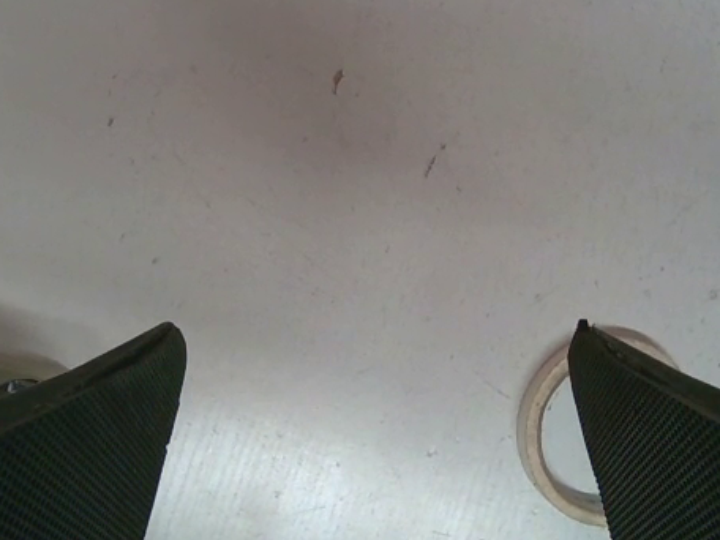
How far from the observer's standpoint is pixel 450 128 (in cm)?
28.4

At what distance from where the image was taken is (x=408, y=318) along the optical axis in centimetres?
28.6

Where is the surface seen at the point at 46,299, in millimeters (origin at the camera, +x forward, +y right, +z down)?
(259, -129, 12)

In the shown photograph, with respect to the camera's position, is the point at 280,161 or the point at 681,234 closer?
the point at 280,161

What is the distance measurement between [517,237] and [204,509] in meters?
0.188

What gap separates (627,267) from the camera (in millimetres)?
303

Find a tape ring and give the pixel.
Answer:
(559, 427)

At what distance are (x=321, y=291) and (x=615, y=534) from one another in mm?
177

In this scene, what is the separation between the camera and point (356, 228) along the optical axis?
0.279 m

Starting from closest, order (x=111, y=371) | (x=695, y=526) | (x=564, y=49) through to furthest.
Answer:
(x=695, y=526), (x=111, y=371), (x=564, y=49)

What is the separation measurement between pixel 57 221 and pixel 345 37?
14.5cm

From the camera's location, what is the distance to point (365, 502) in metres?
0.287

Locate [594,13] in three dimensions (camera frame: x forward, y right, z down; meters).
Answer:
(0.293, 0.113, -0.124)

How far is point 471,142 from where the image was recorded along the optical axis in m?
0.286

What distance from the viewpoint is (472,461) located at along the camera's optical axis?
0.967ft

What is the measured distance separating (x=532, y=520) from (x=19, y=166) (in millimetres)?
281

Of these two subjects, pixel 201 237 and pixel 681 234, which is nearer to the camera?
pixel 201 237

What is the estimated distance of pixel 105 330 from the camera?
10.39 inches
